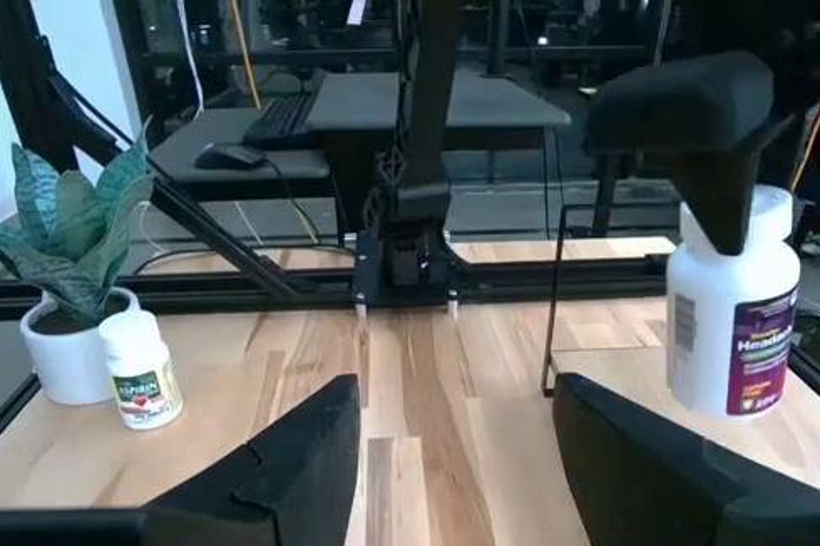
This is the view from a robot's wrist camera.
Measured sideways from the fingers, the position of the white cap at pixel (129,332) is 9 inches left.
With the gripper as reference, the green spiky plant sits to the left.
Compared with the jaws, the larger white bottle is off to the right.
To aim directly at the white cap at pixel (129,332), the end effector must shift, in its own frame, down.
